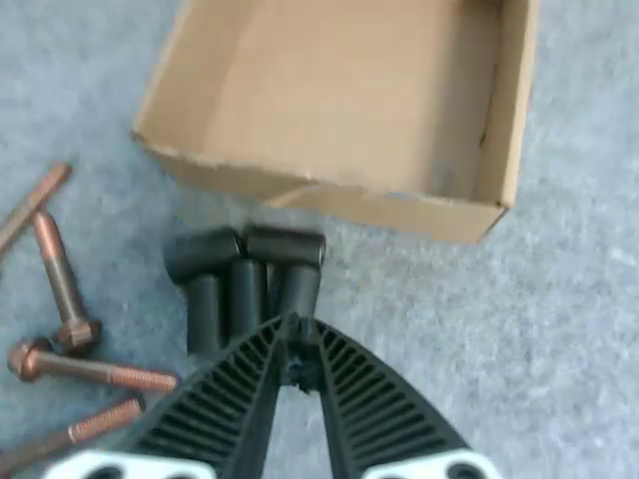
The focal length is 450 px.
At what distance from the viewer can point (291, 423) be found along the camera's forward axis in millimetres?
197

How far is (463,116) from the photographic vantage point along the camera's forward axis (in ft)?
0.774

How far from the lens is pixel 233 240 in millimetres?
208

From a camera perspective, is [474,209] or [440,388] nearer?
[474,209]

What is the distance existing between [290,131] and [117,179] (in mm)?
94

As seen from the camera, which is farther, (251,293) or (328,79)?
(328,79)

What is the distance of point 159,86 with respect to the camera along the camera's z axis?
0.632 feet

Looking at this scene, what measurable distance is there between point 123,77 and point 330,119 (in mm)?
123

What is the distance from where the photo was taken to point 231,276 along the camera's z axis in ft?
0.669

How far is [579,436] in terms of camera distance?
19.0 centimetres

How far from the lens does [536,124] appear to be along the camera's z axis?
9.22 inches

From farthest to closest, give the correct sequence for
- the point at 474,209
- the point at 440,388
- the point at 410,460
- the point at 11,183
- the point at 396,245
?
the point at 11,183 > the point at 396,245 > the point at 440,388 > the point at 474,209 > the point at 410,460

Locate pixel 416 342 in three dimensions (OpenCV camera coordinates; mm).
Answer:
(39, 47, 204)

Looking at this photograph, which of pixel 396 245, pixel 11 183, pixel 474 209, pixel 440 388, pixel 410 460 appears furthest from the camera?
pixel 11 183

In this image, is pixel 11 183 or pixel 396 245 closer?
pixel 396 245

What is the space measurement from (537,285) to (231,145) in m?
0.168

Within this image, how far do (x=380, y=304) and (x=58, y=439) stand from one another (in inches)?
5.98

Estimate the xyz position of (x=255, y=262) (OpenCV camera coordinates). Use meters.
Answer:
(-0.035, 0.011, 0.205)

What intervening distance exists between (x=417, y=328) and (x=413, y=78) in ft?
0.441

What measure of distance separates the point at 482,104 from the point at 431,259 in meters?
0.090

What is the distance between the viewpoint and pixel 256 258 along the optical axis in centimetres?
20.8

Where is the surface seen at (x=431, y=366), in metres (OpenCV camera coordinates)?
(0.045, 0.057, 0.201)

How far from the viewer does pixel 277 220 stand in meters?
0.226
